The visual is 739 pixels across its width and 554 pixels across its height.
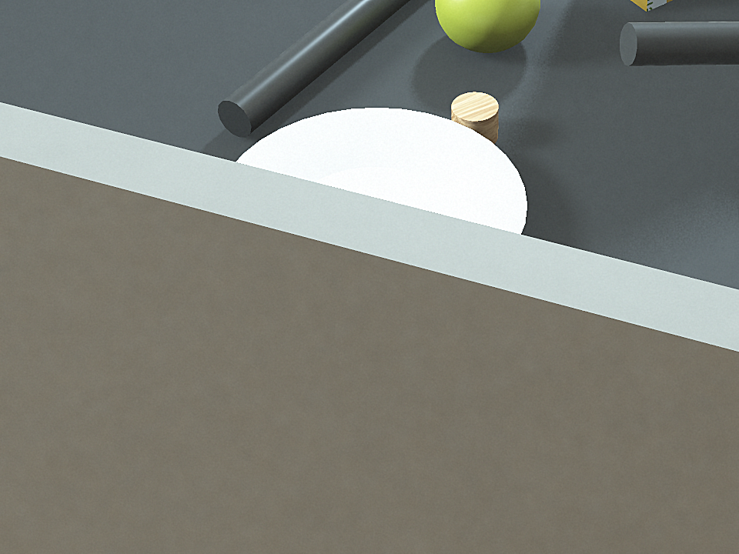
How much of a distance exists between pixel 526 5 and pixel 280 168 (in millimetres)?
183

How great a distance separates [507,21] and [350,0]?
10.2 centimetres

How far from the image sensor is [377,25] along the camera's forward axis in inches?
45.40

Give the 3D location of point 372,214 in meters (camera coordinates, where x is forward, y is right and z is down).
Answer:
(0.469, 0.001, -0.016)

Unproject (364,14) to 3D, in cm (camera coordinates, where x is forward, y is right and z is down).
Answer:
(114.1, -0.3, -15.9)

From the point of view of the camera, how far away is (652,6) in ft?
3.835

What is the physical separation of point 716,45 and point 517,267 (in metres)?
0.533

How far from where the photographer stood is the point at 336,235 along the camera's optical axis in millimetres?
464

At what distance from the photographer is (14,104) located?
1123 mm

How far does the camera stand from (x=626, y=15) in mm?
1168

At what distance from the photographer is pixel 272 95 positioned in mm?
1088

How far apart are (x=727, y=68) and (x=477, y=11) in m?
0.155

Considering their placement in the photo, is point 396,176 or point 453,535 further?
point 396,176

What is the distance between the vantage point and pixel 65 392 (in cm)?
54.9

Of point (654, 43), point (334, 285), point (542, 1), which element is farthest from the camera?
point (542, 1)

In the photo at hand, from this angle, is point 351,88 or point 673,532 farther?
point 351,88

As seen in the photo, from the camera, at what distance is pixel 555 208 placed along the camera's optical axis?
40.84 inches
